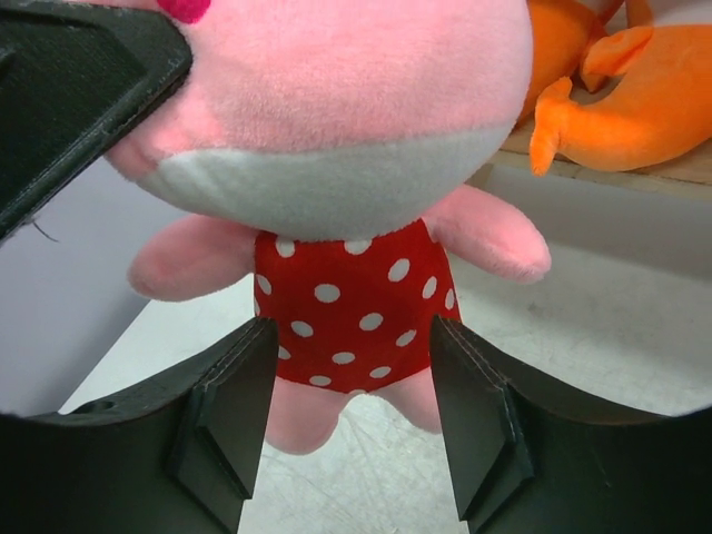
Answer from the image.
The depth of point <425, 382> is 17 cm.
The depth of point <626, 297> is 45 cm.
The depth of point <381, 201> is 11 cm.
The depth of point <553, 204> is 54 cm.
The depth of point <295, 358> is 16 cm.
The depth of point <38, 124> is 9 cm.
